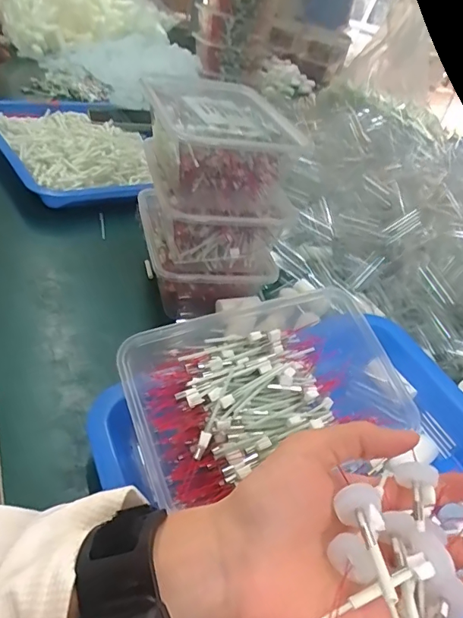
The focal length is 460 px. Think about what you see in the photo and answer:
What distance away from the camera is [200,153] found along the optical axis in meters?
0.38

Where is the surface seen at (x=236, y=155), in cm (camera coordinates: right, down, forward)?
(0.4, -12.8, 38.3)

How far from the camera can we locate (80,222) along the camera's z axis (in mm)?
548

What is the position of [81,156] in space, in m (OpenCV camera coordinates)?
(-0.206, -0.210, 0.632)

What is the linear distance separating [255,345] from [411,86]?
1.07 meters

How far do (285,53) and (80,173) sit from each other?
4.106 feet

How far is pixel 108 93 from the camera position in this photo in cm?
96.2

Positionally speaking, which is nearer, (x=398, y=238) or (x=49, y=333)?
(x=49, y=333)

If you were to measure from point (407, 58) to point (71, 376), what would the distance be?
43.69 inches

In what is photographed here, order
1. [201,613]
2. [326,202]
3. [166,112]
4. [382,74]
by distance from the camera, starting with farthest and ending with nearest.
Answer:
[382,74]
[326,202]
[166,112]
[201,613]

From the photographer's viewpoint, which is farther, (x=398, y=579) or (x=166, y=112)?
(x=166, y=112)

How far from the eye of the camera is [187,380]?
292 mm

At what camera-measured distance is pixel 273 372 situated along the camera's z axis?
0.30 metres

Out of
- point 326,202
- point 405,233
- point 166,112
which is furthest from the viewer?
point 326,202

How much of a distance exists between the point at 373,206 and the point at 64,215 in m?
0.39

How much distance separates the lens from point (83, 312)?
432 millimetres

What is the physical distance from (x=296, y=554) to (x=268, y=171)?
0.32 metres

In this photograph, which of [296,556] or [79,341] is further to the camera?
[79,341]

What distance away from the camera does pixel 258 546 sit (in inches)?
7.56

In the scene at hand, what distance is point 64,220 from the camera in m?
0.54

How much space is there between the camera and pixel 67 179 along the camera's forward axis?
1.950 feet

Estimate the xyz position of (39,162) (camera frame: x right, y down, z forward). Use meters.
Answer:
(-0.254, -0.194, 0.610)

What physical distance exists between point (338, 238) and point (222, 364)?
0.33 meters
